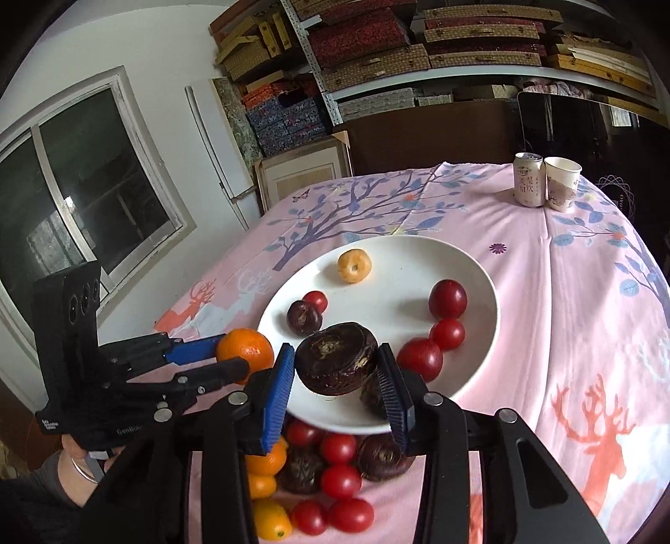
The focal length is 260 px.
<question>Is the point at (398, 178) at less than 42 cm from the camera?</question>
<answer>no</answer>
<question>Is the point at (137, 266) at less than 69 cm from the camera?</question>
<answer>no</answer>
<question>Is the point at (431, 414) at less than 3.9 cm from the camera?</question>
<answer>no</answer>
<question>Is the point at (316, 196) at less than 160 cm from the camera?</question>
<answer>yes</answer>
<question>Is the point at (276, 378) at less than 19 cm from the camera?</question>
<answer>yes</answer>
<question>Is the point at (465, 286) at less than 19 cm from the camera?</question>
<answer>no</answer>
